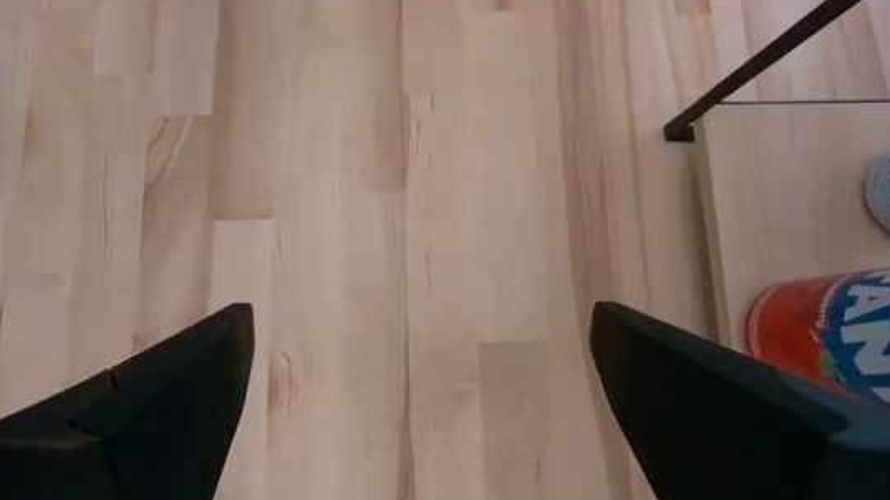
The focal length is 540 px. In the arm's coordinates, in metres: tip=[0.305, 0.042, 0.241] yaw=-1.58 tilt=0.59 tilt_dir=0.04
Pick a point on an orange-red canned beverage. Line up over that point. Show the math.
Orange-red canned beverage: pixel (831, 323)
Where the gripper would land: (407, 344)
Error right in the picture ≈ 0.191 m
Error up in the picture ≈ 0.007 m
Picture right, in the arm's axes = (cos(yaw), sin(yaw)) = (cos(-1.58), sin(-1.58)) = (-0.009, -1.000)
Picture up, in the arm's axes = (-sin(yaw), cos(yaw)) = (1.000, -0.009)
Move = error right × picture right + error up × picture up = 0.191 × (-0.009, -1.000) + 0.007 × (1.000, -0.009) = (0.005, -0.191) m
Goal = tip + move = (0.305, 0.042) + (0.005, -0.191) = (0.310, -0.149) m
Distance to move = √(0.005² + (-0.191)²) = 0.191 m
Lined up to begin with (within 0.02 m)? 0.191 ≥ 0.02, so no
